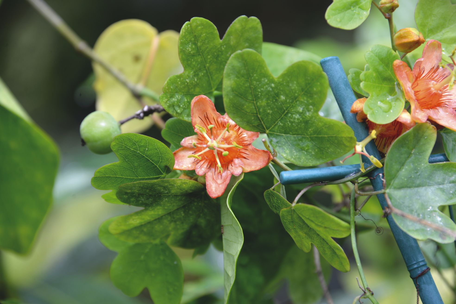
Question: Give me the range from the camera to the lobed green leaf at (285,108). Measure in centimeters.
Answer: Roughly 23.7 cm

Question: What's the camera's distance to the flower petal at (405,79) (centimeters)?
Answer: Roughly 23.8 cm

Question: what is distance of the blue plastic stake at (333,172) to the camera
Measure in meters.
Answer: Roughly 0.235 m

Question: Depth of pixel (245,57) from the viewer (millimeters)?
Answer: Roughly 228 mm

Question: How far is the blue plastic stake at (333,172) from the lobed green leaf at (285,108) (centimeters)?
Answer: Roughly 4.1 cm

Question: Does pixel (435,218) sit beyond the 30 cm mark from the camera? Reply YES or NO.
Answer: NO

